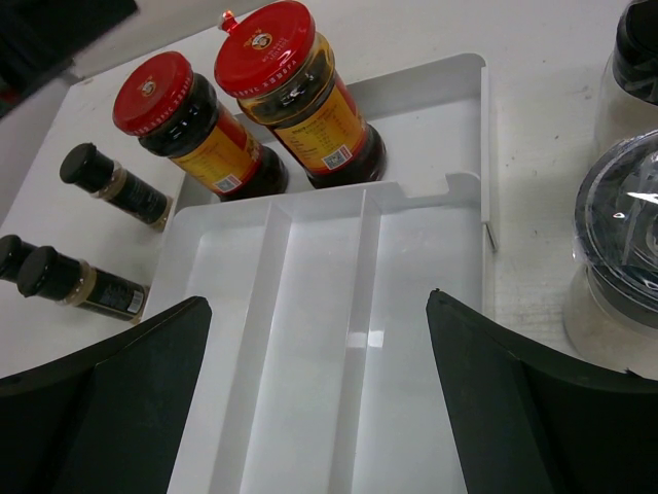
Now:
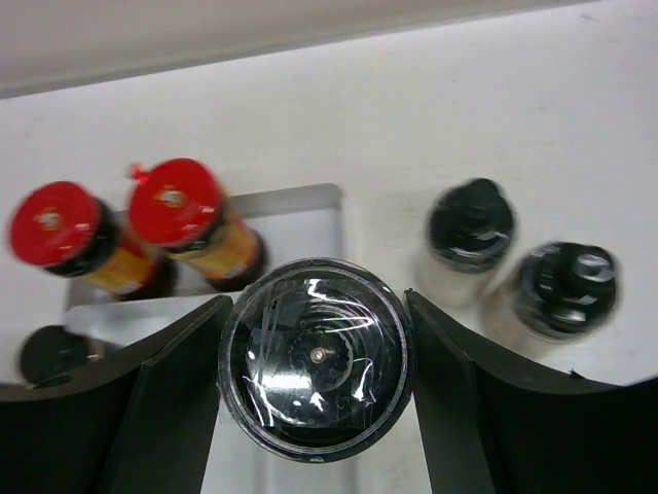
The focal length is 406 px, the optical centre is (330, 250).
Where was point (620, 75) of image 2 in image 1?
out of view
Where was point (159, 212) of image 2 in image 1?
[247, 57]
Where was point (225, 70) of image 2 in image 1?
out of view
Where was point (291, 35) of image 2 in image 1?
out of view
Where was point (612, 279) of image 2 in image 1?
out of view
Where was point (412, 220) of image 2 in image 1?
[586, 103]
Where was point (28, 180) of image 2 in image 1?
hidden
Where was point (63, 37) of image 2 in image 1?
out of view
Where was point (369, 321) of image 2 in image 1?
out of view
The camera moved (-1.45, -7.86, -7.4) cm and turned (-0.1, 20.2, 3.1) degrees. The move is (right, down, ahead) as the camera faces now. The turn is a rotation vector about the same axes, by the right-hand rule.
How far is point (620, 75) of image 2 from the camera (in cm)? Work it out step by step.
Match in image 1: out of view, so can't triangulate
Depth ≈ 41.5 cm
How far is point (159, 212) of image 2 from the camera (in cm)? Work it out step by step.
Match in image 1: (247, 57)
Lens distortion: small
With the camera's turn undone = (247, 57) rotated by (0.1, -20.2, -3.1) degrees = (66, 35)
Shift in y = 35 - 212 = -177 px
Pixels from centre = 35 - 250 = -215 px
Depth = (focal length × move down - pixels from centre × move ahead) / shift = (406 × (-7.86) - (-215) × (-7.4)) / (-177) = (-3191.16 - 1591) / (-177) = -4782.16 / (-177) = 27.0 cm
